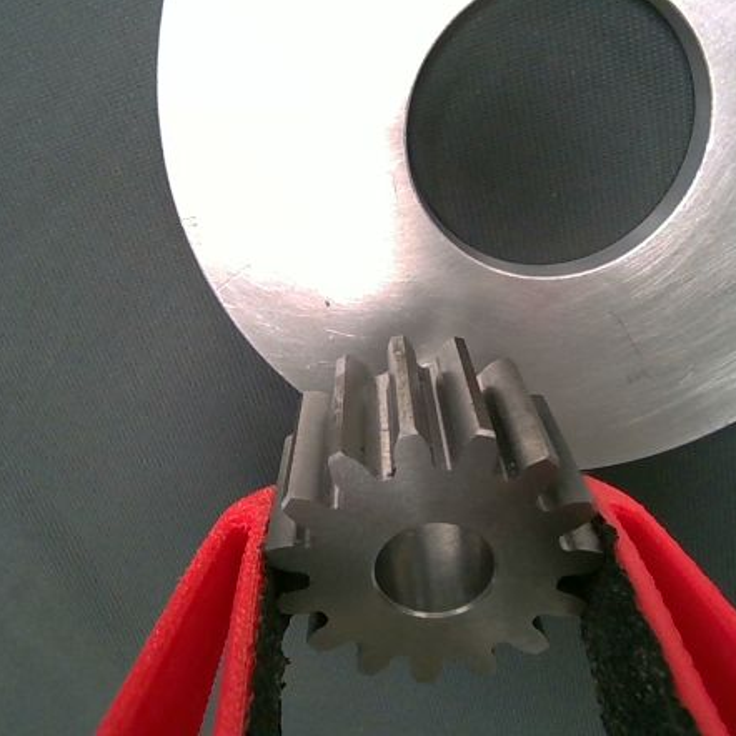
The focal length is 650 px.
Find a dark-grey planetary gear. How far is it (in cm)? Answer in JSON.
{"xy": [427, 520], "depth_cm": 7.6}
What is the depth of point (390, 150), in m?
0.111
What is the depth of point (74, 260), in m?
0.130
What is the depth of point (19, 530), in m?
0.159
